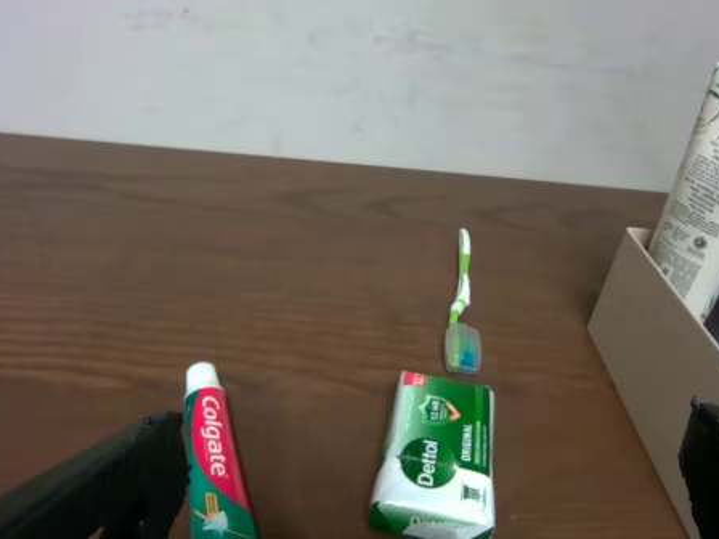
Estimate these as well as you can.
Q1. Distance of the toothpaste tube at pixel (219, 493) from the gripper fingertips?
A) 4.2 centimetres
B) 8.8 centimetres
C) 18.5 centimetres
A1. C

